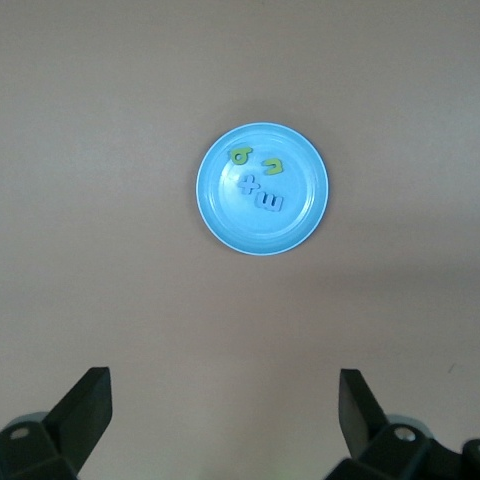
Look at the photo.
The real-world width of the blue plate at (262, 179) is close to 20.0 cm.
